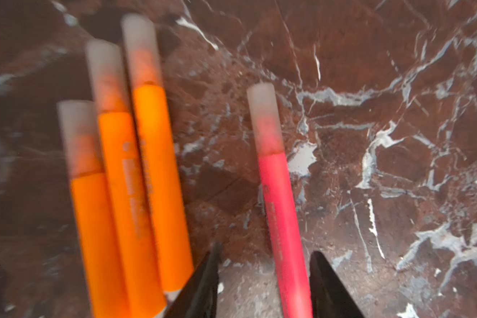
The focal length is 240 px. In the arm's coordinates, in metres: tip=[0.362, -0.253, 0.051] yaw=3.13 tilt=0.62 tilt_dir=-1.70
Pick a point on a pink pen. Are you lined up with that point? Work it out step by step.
Pink pen: pixel (285, 240)
Going straight down, the gripper lands at: (256, 239)
Gap right in the picture ≈ 0.014 m
Gap up in the picture ≈ 0.002 m
Picture right, in the arm's axes = (cos(yaw), sin(yaw)) = (cos(3.13), sin(3.13)) = (-1.000, 0.012)
Picture up, in the arm's axes = (-sin(yaw), cos(yaw)) = (-0.012, -1.000)
Move = gap right × picture right + gap up × picture up = 0.014 × (-1.000, 0.012) + 0.002 × (-0.012, -1.000) = (-0.014, -0.002) m
New position = tip + move = (0.362, -0.253) + (-0.014, -0.002) = (0.348, -0.255) m
Length of the move = √((-0.014)² + (-0.002)²) = 0.014 m
Lined up (within 0.02 m)? 0.014 < 0.02, so yes
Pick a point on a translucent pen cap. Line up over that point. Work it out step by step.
Translucent pen cap: pixel (137, 26)
Going straight down, the gripper lands at: (256, 239)
Gap right in the picture ≈ -0.062 m
Gap up in the picture ≈ 0.104 m
Picture right, in the arm's axes = (cos(yaw), sin(yaw)) = (cos(3.13), sin(3.13)) = (-1.000, 0.012)
Picture up, in the arm's axes = (-sin(yaw), cos(yaw)) = (-0.012, -1.000)
Move = gap right × picture right + gap up × picture up = -0.062 × (-1.000, 0.012) + 0.104 × (-0.012, -1.000) = (0.061, -0.105) m
New position = tip + move = (0.362, -0.253) + (0.061, -0.105) = (0.423, -0.358) m
Length of the move = √(0.061² + (-0.105)²) = 0.121 m
Lined up to begin with (within 0.02 m)? 0.121 ≥ 0.02, so no
